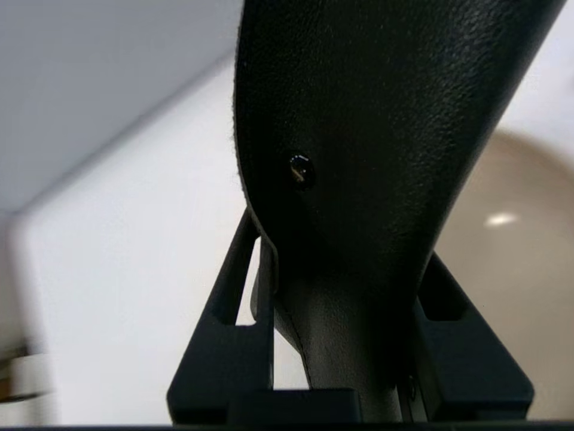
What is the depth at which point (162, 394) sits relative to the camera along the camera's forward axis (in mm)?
379

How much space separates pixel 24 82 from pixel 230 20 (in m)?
0.17

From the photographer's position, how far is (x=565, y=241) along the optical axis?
9.45 inches

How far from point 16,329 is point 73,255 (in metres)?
0.53

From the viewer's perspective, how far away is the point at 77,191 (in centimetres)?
47.6

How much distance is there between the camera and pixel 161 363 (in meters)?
0.39

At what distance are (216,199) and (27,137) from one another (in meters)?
0.18

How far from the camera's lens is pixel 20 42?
26.9 centimetres

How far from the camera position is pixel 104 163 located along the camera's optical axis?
448 millimetres

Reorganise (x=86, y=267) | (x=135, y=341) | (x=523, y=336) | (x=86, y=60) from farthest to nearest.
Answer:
1. (x=86, y=267)
2. (x=135, y=341)
3. (x=86, y=60)
4. (x=523, y=336)

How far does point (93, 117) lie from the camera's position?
1.205 feet

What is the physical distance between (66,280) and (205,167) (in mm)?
237

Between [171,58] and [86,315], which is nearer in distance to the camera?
[171,58]

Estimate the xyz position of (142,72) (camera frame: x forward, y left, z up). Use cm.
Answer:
(34.1, 12.6, 12.5)

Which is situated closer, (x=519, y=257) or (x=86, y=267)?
(x=519, y=257)

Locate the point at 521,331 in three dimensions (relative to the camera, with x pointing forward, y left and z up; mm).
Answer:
(246, -153, -76)

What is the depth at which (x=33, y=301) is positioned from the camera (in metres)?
0.49

